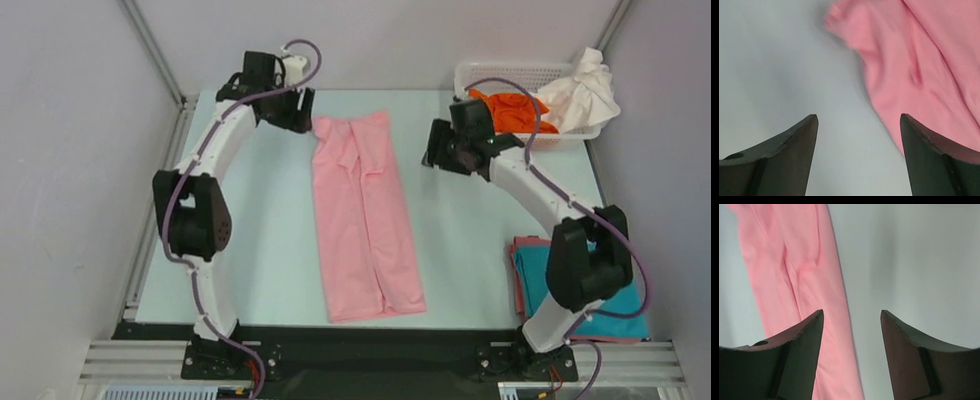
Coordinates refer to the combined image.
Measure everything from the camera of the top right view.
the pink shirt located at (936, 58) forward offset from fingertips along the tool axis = 15 centimetres.
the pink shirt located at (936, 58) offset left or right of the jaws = Right 12 centimetres.
